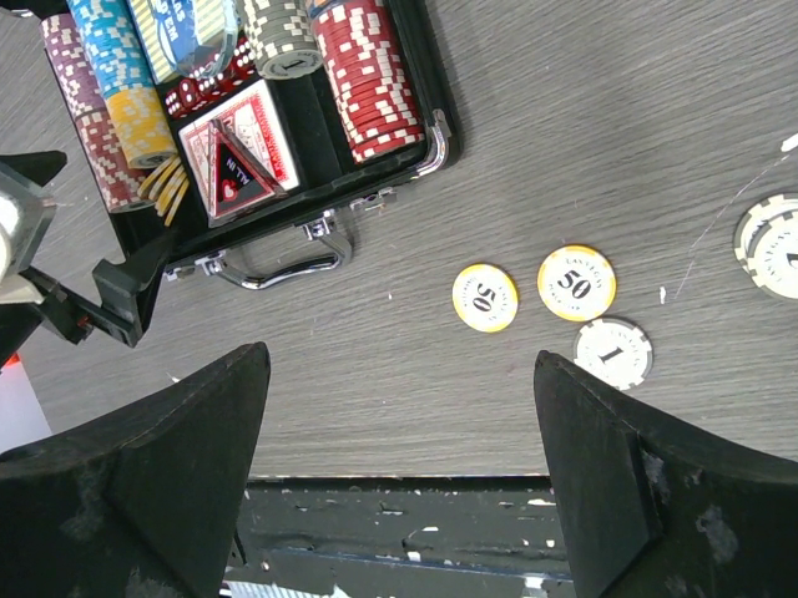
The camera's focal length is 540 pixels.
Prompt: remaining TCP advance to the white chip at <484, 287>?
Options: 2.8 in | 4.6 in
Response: 4.6 in

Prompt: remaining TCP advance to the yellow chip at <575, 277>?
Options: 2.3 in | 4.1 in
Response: 4.1 in

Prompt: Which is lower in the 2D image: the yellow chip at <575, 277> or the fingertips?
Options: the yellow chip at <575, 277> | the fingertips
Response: the fingertips

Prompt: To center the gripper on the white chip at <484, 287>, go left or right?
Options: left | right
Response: right

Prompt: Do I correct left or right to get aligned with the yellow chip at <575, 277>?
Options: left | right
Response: right

